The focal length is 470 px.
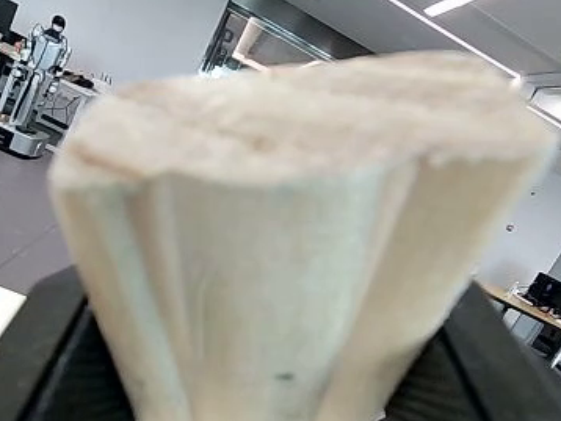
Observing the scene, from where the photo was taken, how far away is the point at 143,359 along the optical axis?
0.066 m

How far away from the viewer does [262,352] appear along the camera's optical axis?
0.208ft

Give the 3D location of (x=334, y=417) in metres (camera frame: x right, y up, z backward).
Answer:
(0.008, -0.033, -0.074)

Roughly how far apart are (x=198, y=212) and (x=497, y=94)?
1.54 inches

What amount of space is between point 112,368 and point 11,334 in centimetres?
1.5

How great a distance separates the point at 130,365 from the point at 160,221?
2.6 cm

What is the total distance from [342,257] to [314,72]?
0.026 meters

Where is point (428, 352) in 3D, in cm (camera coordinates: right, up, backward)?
(2.1, -2.0, -6.8)

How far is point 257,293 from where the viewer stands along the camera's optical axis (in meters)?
0.059

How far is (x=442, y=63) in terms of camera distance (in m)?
0.065

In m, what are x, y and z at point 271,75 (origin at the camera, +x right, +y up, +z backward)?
(-0.001, 0.018, -0.065)

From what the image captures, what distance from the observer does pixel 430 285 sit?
0.063 metres

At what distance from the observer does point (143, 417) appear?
76 mm

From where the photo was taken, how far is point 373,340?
0.215 feet

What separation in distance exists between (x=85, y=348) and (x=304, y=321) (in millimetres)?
30

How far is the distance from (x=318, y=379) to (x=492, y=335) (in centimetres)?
2.4

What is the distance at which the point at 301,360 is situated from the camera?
0.065 metres

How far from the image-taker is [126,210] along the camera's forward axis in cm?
5.3
